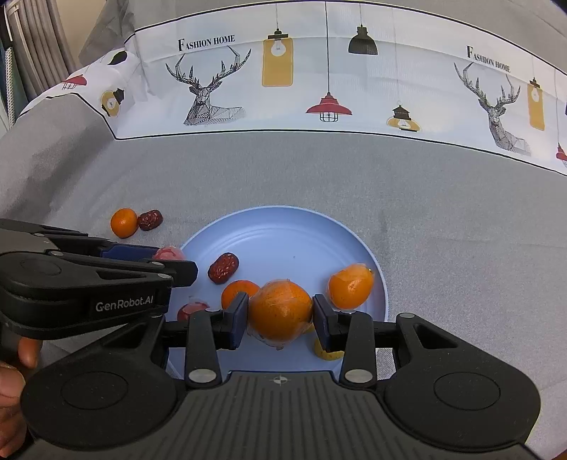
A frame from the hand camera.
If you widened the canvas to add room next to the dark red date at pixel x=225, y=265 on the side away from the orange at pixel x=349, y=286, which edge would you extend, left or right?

Left.

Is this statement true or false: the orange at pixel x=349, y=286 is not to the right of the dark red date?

False.

